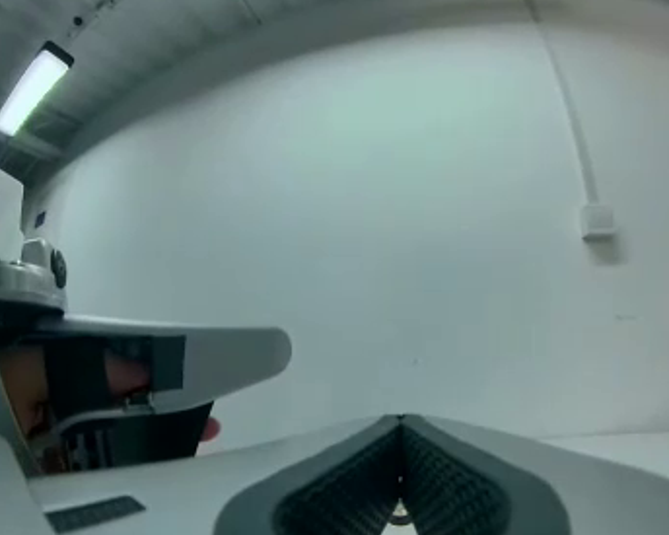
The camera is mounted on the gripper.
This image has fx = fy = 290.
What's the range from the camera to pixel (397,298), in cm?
That's 80.1 cm.

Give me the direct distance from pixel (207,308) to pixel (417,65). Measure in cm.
That's roughly 116.9 cm.

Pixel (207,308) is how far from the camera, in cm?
Maybe 107.9 cm.

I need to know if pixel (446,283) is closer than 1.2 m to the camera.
Yes

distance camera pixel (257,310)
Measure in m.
0.982 m.

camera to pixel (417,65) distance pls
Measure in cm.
I'd say 91.6 cm.

